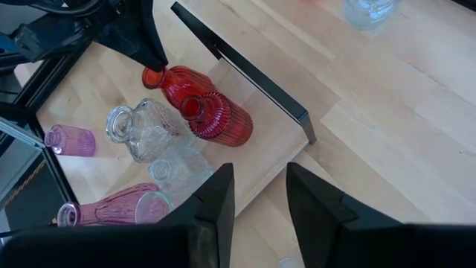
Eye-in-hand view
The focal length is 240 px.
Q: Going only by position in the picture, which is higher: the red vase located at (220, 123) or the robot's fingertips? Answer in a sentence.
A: The red vase located at (220, 123) is higher in the picture.
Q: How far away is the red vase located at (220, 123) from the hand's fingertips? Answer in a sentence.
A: The distance from the fingertips to the red vase located at (220, 123) is 0.170 meters.
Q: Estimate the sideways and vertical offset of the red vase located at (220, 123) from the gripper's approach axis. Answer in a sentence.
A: The sideways and vertical offset from the gripper's axis to the red vase located at (220, 123) is 0.030 meters left and 0.031 meters down.
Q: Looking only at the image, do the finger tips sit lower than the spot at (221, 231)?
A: No.
